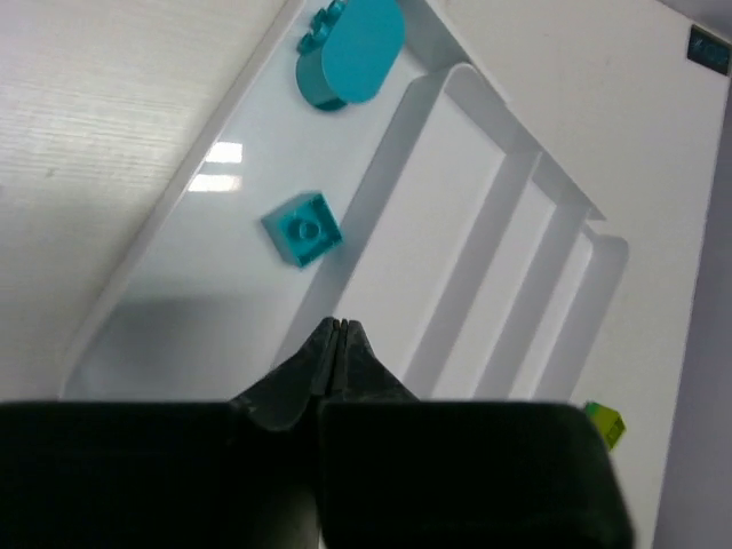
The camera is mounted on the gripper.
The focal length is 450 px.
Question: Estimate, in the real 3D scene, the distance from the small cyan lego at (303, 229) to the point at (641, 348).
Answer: approx 462 millimetres

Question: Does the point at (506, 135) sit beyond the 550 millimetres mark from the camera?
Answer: no

